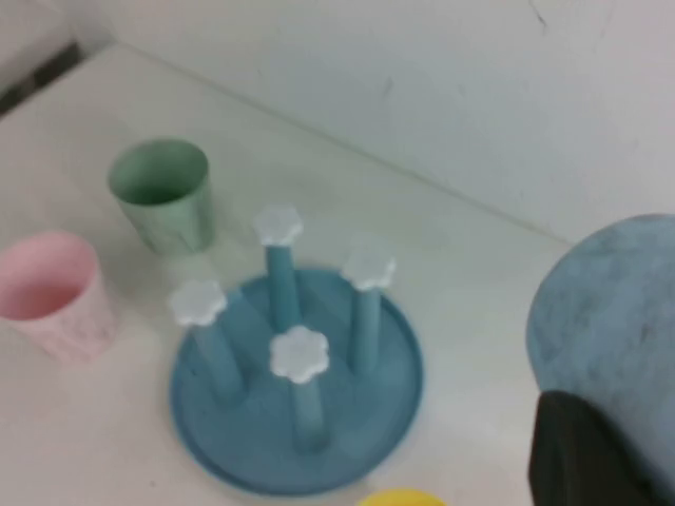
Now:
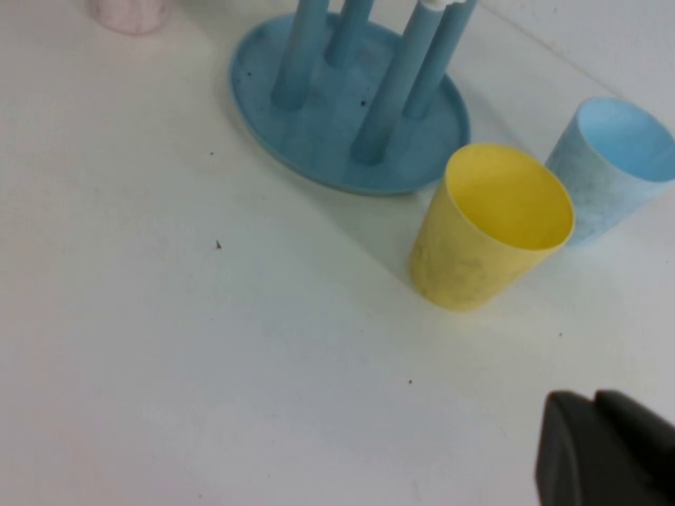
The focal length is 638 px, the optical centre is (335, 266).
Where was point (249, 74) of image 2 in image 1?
[193, 371]
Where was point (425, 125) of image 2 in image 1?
[376, 377]
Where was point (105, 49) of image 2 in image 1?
[59, 387]
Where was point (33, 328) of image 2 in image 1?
out of view
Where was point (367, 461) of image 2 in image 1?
out of view
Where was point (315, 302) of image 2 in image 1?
out of view
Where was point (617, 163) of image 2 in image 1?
hidden
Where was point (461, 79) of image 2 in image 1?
[418, 296]
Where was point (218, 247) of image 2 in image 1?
out of view
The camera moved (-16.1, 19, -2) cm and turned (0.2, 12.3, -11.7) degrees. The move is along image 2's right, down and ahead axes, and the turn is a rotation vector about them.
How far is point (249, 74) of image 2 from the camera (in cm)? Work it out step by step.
Same point in image 1: (193, 371)
Lens distortion: small
With the camera's turn undone = (193, 371) rotated by (-0.2, -12.3, 11.7) degrees = (20, 334)
Shift in y = 334 - 74 = 260 px
Pixels from centre = 334 - 266 = 68 px
Depth = (focal length · move down - pixels from centre · move ahead) / shift = (638 · 19 - 68 · (-2)) / 260 = (12122 - (-136)) / 260 = 12258 / 260 = 47.1 cm
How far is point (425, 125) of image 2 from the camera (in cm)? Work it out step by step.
Same point in image 1: (376, 377)
Lens distortion: small
With the camera's turn undone = (376, 377) rotated by (-0.2, -12.3, 11.7) degrees = (215, 373)
Shift in y = 373 - 125 = 248 px
Pixels from centre = 373 - 266 = 107 px
Depth = (focal length · move down - pixels from centre · move ahead) / shift = (638 · 19 - 107 · (-2)) / 248 = (12122 - (-214)) / 248 = 12336 / 248 = 49.7 cm
